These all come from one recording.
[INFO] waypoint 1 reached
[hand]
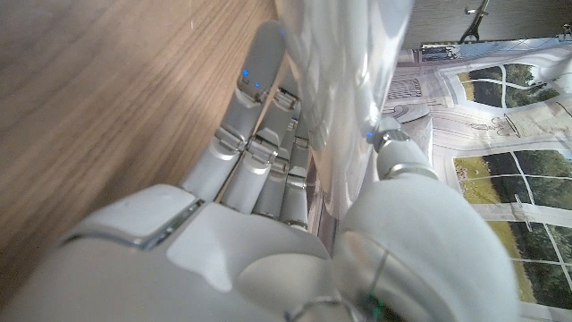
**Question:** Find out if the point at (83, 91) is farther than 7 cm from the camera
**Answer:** Yes.

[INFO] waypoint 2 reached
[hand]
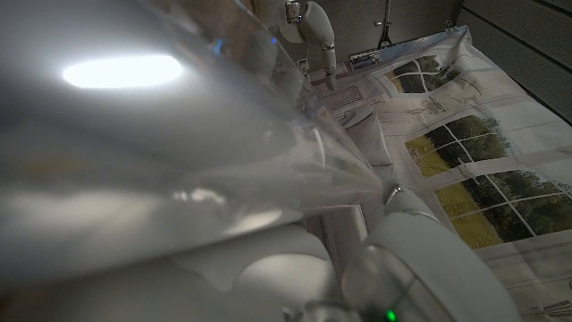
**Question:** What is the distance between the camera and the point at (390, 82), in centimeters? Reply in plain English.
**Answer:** Close to 82.1 cm.

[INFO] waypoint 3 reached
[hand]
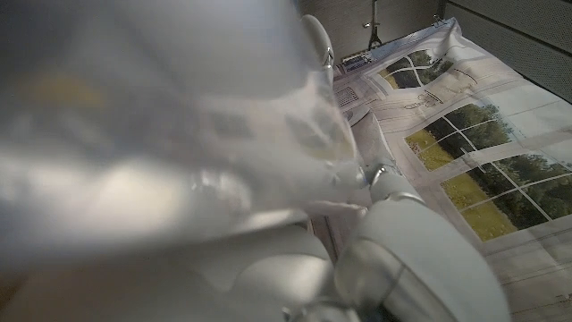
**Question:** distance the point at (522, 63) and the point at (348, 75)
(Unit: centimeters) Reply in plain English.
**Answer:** 120.2 cm

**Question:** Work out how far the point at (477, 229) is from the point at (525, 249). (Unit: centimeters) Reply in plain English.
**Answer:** Around 7.6 cm, point to point.

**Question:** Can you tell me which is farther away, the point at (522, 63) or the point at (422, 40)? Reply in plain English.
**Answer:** The point at (522, 63) is farther.

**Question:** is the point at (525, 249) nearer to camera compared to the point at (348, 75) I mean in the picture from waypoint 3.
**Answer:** Yes.

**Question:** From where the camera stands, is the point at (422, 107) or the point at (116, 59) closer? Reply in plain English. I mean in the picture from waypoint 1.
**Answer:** I'd say the point at (116, 59).

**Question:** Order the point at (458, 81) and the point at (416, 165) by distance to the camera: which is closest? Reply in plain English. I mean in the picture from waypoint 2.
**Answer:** It's the point at (416, 165).

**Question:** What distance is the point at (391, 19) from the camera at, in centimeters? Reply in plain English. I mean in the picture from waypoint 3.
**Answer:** I'd say 180.5 cm.

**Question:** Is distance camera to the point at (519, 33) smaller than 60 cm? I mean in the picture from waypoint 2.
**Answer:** No.

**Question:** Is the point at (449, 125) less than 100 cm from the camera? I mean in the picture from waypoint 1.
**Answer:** Yes.

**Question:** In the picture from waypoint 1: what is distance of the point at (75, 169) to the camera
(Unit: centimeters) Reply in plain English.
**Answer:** The depth is 11.2 cm.

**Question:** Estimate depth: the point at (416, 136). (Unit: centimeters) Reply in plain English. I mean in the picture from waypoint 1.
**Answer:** Looks like 61.8 cm.

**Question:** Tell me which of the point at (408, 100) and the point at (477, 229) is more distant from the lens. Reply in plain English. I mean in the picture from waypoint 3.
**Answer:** The point at (408, 100) is deeper.

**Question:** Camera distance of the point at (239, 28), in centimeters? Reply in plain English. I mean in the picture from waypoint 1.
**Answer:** I'd estimate 24.5 cm.

